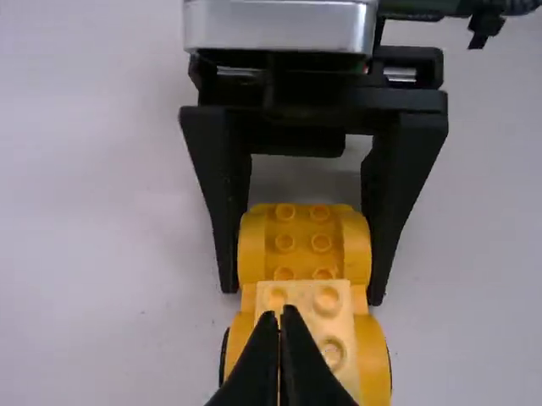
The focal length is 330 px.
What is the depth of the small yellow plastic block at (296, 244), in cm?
13.1
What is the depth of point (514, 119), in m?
0.224
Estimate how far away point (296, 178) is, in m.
0.197
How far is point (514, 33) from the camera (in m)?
0.285
